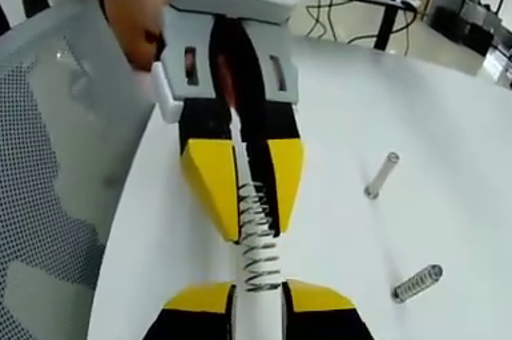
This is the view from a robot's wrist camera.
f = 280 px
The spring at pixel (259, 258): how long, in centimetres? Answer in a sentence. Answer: Tip to tip, the spring at pixel (259, 258) measures about 5.2 centimetres.
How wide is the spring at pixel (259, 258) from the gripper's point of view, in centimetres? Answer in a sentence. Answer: The spring at pixel (259, 258) has a width of 1.6 centimetres.
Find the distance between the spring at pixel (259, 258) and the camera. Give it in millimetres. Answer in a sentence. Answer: Looking through the camera, the spring at pixel (259, 258) is about 123 millimetres away.
